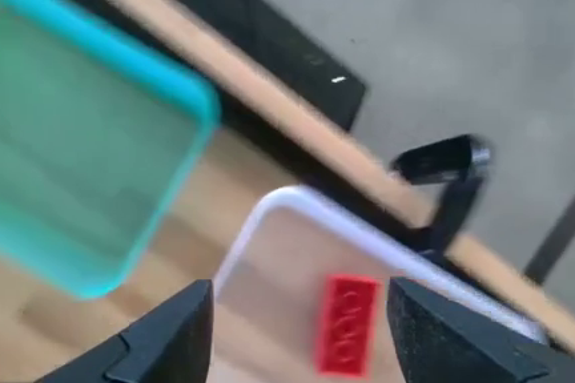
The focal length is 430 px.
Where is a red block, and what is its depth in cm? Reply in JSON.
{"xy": [344, 339], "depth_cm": 29.5}
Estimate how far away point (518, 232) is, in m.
1.213
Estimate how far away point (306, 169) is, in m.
0.295
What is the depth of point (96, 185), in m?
0.287
